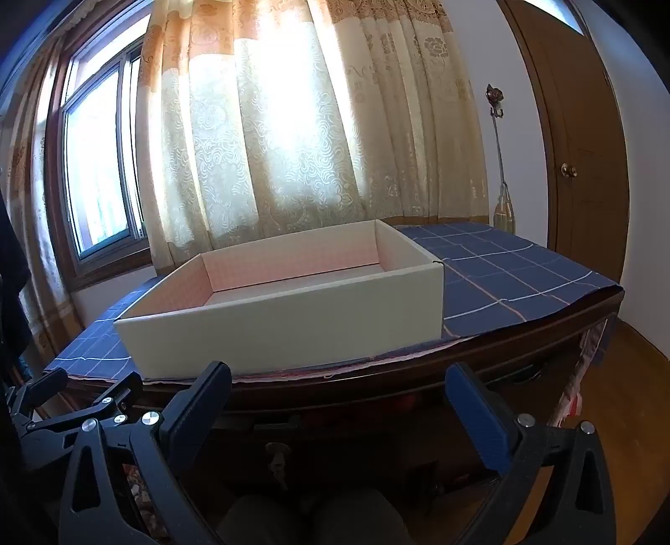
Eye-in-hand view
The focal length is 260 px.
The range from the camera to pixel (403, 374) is 9 in.
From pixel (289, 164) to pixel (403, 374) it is 25 in.
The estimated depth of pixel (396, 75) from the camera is 21 in.
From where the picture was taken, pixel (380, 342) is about 9 in away.
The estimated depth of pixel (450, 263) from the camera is 17 in.
